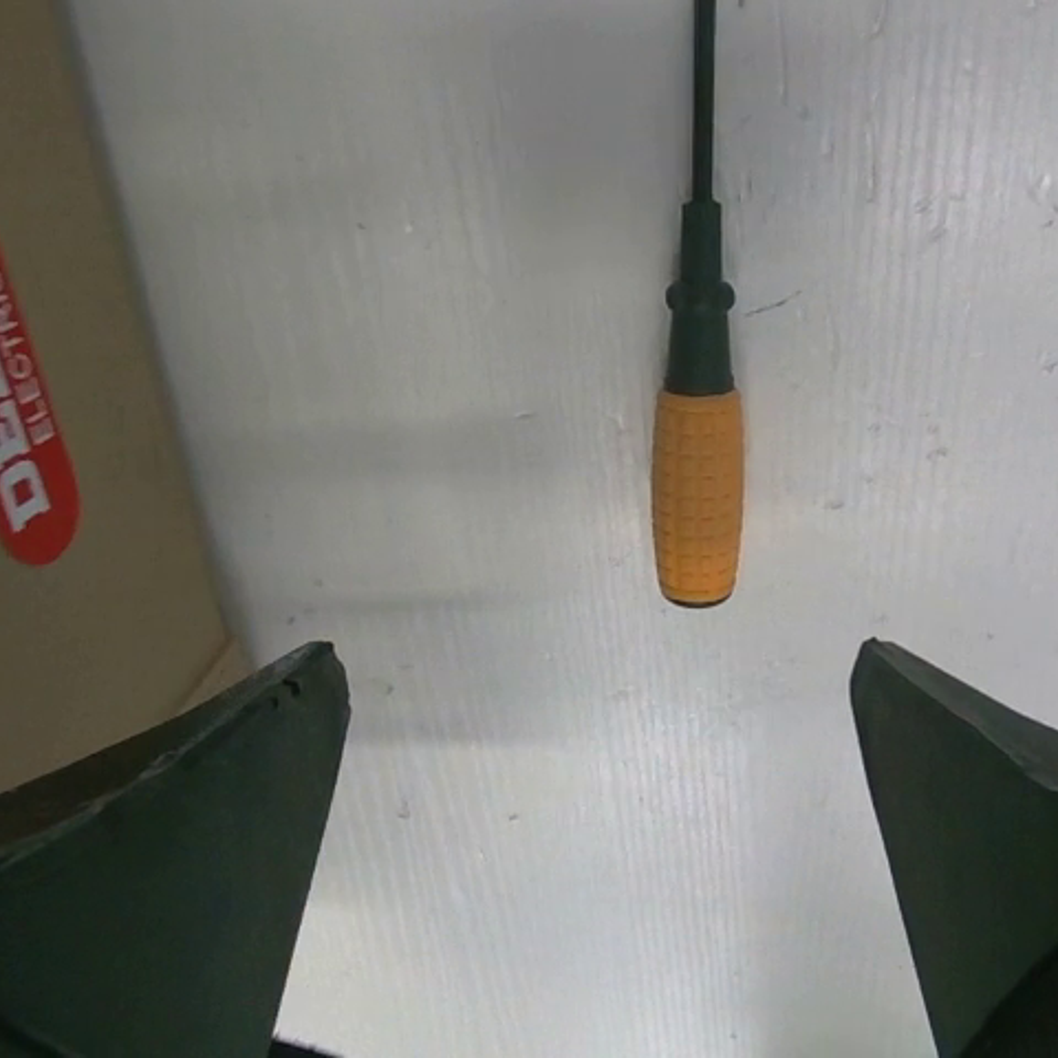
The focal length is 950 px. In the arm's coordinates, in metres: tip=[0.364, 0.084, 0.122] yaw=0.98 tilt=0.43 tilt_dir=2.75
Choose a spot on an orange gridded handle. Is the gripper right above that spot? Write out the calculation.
Orange gridded handle: at (695, 419)
Spot straight below the gripper: (641, 432)
Gap right in the image ≈ 0.014 m
Gap up in the image ≈ 0.010 m
Image right, in the arm's axes = (cos(yaw), sin(yaw)) = (cos(0.98), sin(0.98)) = (0.557, 0.830)
Image up, in the arm's axes = (-sin(yaw), cos(yaw)) = (-0.830, 0.557)
Move = gap right × image right + gap up × image up = 0.014 × (0.557, 0.830) + 0.010 × (-0.830, 0.557) = (-0.001, 0.017) m
Target = tip + move = (0.364, 0.084) + (-0.001, 0.017) = (0.363, 0.101) m
Distance to move = √((-0.001)² + 0.017²) = 0.017 m
Lined up (within 0.02 m)? 0.017 < 0.02, so yes
